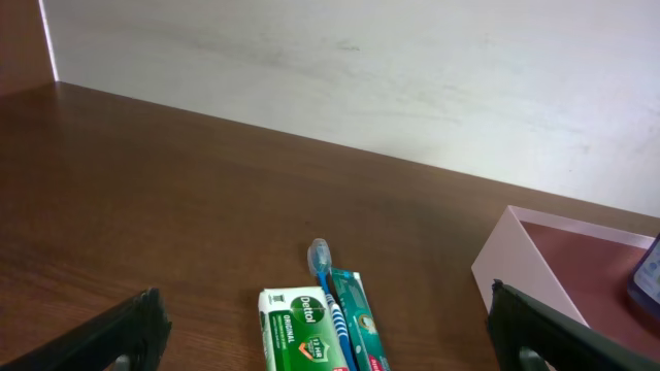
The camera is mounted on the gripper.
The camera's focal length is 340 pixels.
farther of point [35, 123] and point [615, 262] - Point [35, 123]
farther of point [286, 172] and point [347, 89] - Point [347, 89]
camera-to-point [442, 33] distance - 52.0 cm
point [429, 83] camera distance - 55.9 cm
